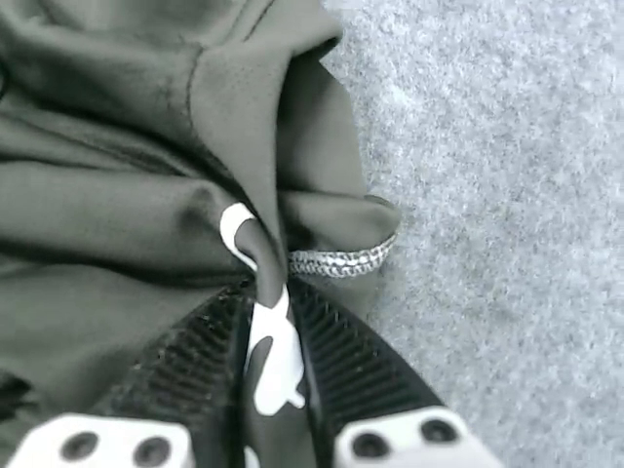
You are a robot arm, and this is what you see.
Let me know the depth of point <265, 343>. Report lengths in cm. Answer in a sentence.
Point <265, 343> lies at roughly 10.9cm from the camera.

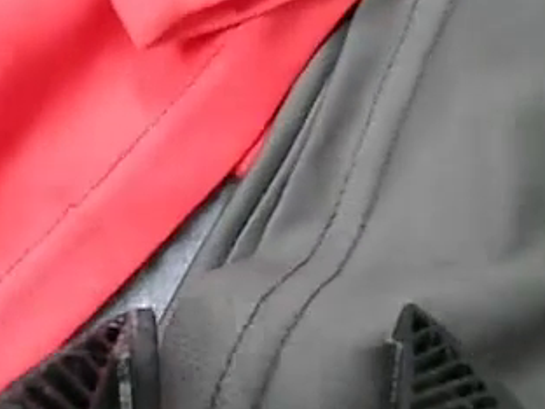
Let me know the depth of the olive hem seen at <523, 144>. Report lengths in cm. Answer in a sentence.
The olive hem seen at <523, 144> lies at roughly 15.5cm from the camera.

